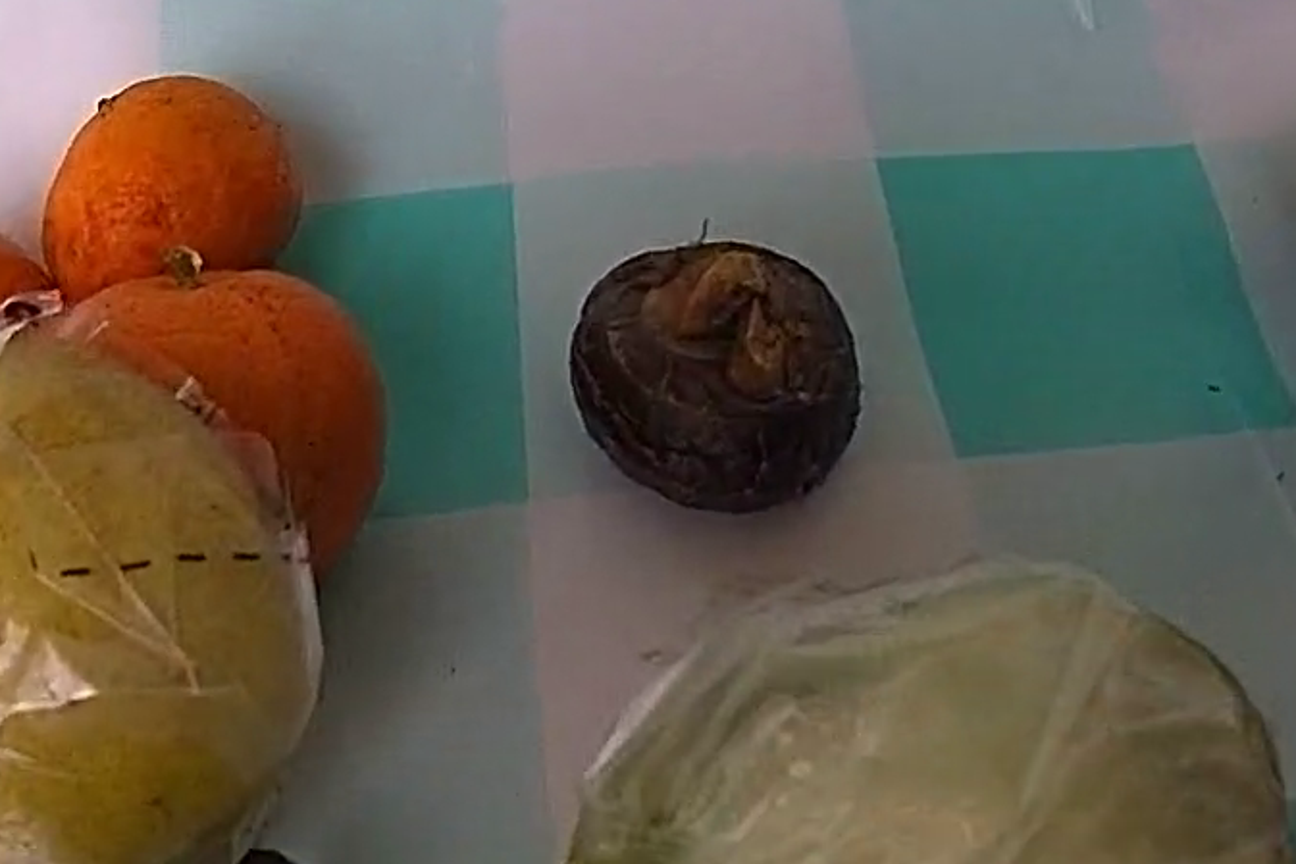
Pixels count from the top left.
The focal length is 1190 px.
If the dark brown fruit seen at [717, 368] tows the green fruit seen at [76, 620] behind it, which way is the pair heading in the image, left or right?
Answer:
right
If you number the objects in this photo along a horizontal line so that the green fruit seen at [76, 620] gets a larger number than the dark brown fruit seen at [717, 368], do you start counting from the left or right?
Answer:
right
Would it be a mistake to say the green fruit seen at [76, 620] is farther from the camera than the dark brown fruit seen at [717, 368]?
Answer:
yes
